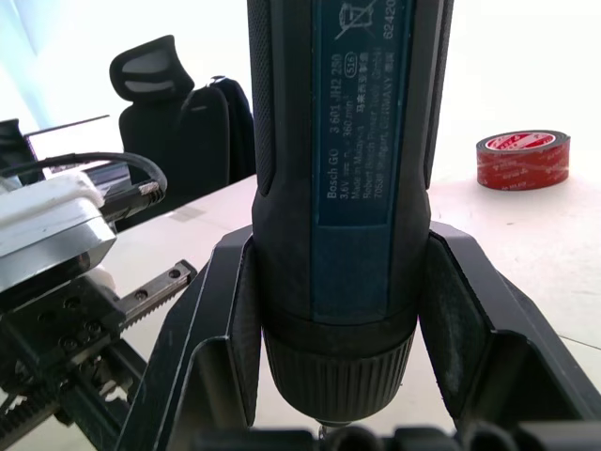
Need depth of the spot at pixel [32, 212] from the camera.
4.1 inches
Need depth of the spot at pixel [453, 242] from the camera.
3.0 inches
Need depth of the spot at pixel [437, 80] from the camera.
2.5 inches
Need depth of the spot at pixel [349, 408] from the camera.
3.4 inches
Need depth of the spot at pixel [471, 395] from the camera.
2.4 inches
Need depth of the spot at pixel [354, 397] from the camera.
3.3 inches
